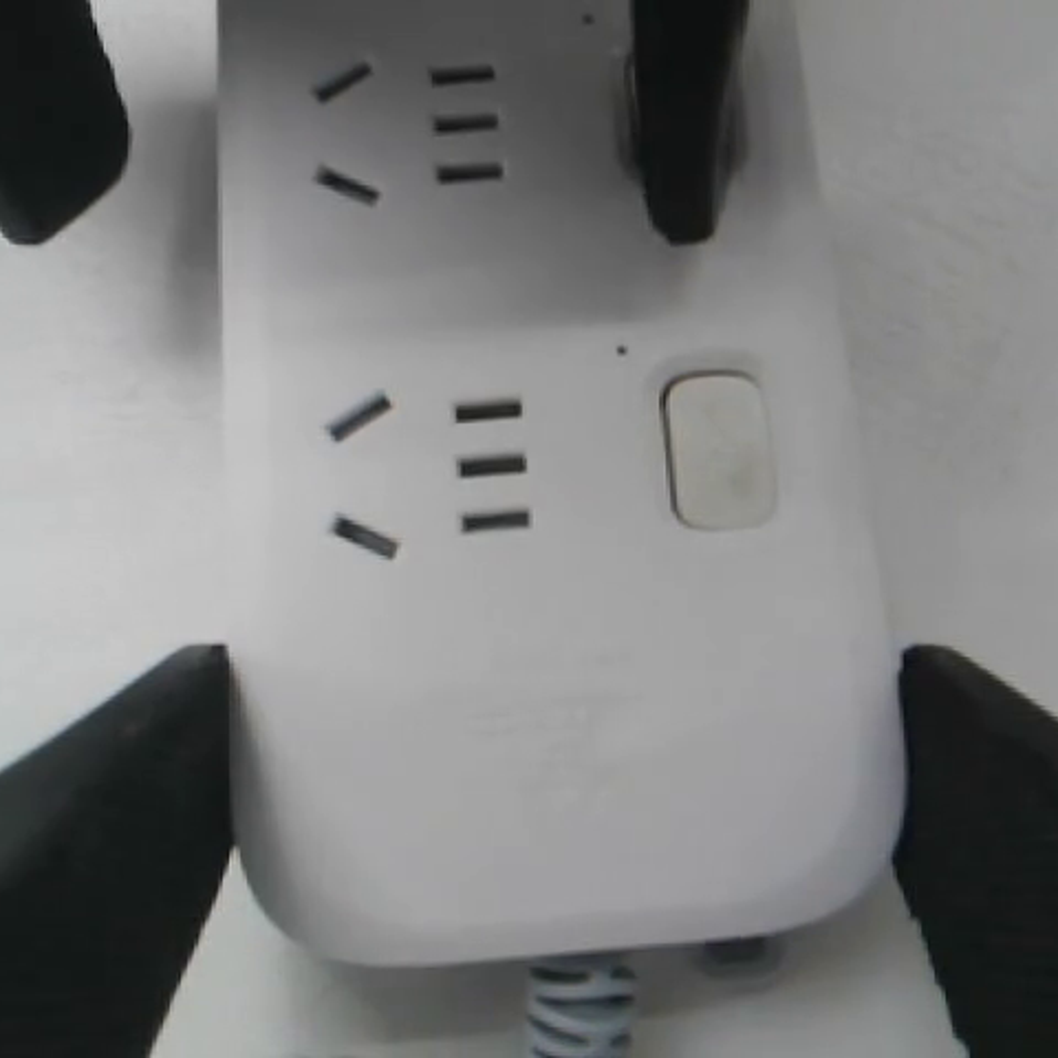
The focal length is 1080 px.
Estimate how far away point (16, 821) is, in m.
0.08
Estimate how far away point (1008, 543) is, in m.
0.14
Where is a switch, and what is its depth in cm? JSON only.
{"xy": [713, 413], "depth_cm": 11.4}
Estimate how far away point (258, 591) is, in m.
0.11
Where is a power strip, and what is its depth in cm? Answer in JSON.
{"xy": [567, 660], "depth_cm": 10.8}
